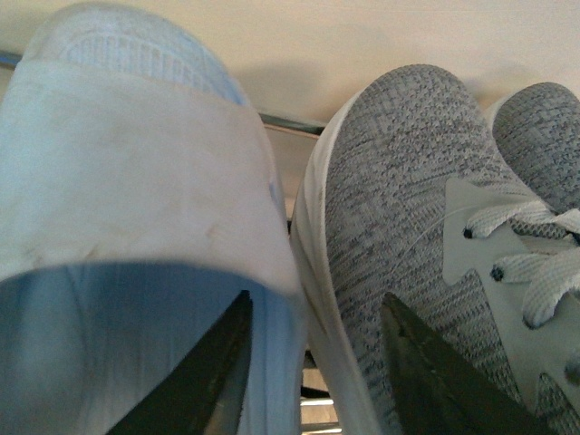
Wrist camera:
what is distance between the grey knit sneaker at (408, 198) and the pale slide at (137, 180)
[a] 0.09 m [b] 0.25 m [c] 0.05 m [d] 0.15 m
[a] 0.09 m
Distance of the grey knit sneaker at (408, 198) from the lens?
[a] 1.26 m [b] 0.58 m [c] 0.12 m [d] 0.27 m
[c] 0.12 m
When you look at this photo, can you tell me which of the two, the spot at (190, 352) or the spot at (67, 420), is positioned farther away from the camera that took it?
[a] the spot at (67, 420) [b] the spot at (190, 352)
[a] the spot at (67, 420)
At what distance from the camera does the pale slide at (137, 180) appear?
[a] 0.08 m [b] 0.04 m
[a] 0.08 m
